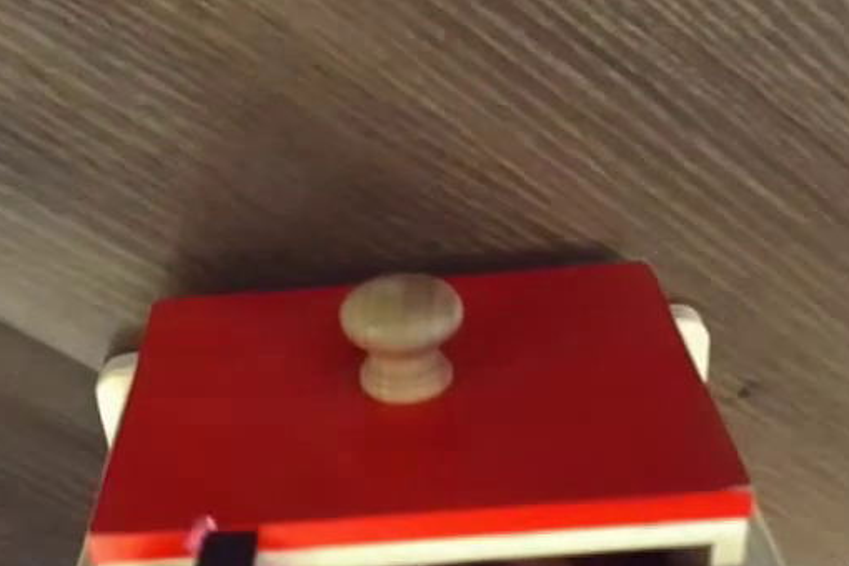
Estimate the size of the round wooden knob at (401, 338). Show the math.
True size ≈ 2.5 cm
Opposite edges: (401, 275), (401, 403)
Size in pixels = 403 - 275 = 128 px
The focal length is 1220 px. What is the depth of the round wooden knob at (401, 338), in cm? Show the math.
Depth = focal length * true size / size in pixels = 1220 * 2.5 / 128 = 23.8 cm
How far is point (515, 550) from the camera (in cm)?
20.2
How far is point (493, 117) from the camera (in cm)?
27.3
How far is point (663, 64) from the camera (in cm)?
26.7
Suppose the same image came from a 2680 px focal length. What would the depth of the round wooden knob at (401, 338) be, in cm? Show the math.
Depth = focal length * true size / size in pixels = 2680 * 2.5 / 128 = 52.3 cm
